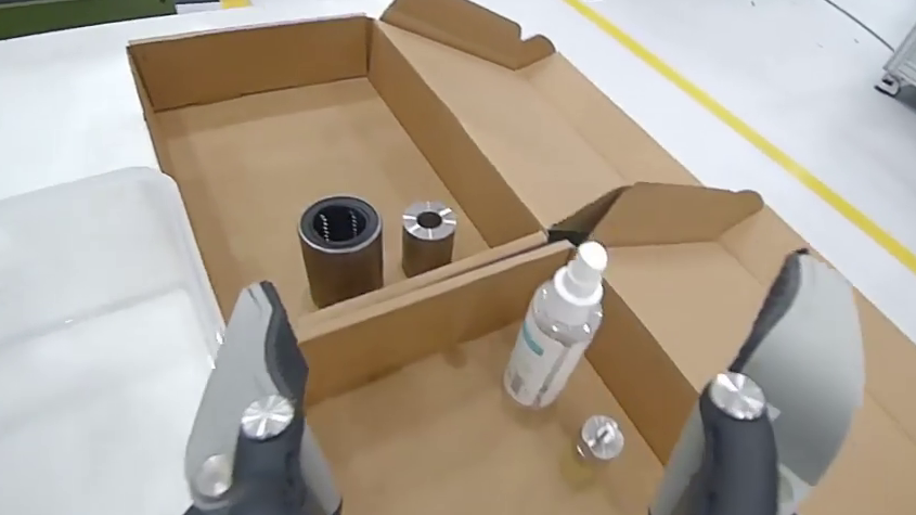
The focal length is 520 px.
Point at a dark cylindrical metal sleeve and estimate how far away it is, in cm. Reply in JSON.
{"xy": [340, 232], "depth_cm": 35.2}
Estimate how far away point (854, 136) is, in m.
2.143
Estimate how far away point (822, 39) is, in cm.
287.5
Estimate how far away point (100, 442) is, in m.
0.293
